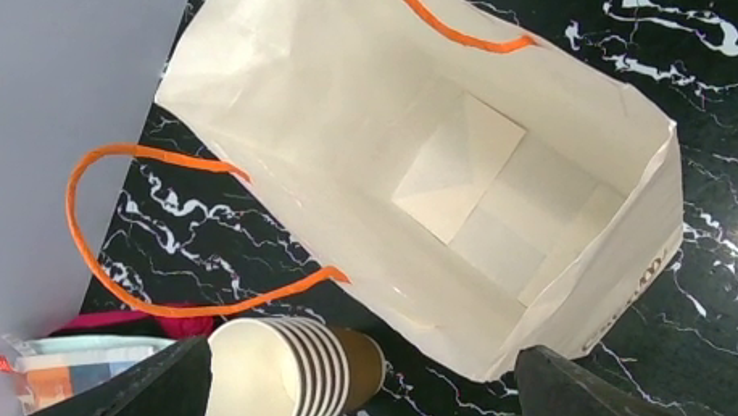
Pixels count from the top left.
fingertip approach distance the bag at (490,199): 294 mm
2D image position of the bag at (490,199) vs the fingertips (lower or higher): higher
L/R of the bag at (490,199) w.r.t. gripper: right
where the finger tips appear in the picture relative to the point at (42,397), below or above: above
